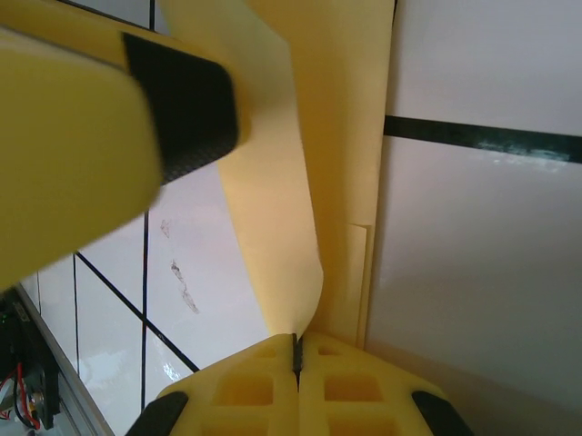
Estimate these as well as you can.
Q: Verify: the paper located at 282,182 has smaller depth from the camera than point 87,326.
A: Yes.
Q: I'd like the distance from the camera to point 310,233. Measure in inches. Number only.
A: 3.4
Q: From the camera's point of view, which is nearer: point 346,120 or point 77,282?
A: point 346,120
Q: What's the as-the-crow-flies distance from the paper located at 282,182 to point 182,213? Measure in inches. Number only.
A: 2.4
